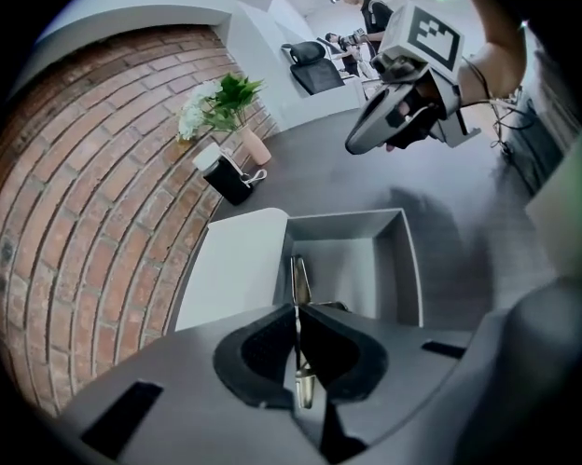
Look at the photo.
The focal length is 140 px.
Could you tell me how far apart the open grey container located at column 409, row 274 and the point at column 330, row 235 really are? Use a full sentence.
The direct distance between the open grey container located at column 409, row 274 and the point at column 330, row 235 works out to 10.3 cm.
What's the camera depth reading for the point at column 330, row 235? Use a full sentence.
The photo places the point at column 330, row 235 at a depth of 18.1 cm.
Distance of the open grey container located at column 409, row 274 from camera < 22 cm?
yes
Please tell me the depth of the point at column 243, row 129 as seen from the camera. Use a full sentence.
The point at column 243, row 129 lies at roughly 35.3 cm from the camera.
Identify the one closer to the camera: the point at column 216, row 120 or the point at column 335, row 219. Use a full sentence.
From the camera's viewpoint, the closer of the point at column 216, row 120 and the point at column 335, row 219 is the point at column 335, row 219.
